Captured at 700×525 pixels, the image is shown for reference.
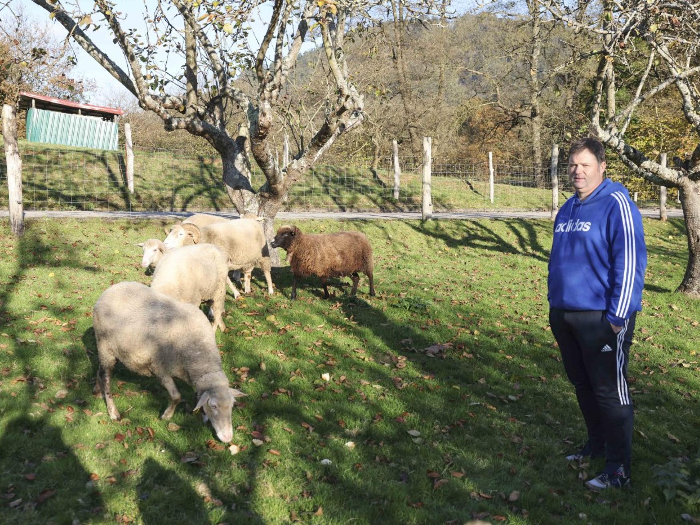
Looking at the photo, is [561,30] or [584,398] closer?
[584,398]

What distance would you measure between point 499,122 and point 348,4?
70.9 feet

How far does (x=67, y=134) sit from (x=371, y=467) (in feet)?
89.5

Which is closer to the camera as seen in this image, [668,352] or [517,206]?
[668,352]

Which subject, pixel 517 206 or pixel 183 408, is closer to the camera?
pixel 183 408

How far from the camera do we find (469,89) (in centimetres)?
4461

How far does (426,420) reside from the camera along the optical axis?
5804 mm

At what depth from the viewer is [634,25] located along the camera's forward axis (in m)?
7.76

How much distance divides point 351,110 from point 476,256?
7.22m

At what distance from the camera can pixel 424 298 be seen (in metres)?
10.8

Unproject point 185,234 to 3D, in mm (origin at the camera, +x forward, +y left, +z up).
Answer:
(9289, 2711, 460)

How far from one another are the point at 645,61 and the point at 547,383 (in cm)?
1664

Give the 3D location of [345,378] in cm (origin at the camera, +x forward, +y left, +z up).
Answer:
(677, 6, -140)

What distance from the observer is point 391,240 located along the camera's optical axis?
16539 millimetres

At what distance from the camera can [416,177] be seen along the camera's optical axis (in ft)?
90.6

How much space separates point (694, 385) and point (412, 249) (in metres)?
9.51

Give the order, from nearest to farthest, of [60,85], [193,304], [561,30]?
[193,304] → [60,85] → [561,30]

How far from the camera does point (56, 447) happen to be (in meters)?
4.86

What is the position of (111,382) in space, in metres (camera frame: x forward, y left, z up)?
(6.15, 2.60, -1.31)

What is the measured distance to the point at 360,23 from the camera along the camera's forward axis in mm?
11100

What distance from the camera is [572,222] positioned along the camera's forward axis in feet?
14.6

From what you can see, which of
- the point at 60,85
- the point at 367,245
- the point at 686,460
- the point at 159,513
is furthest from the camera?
the point at 367,245

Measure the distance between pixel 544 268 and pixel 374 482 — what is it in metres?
11.7
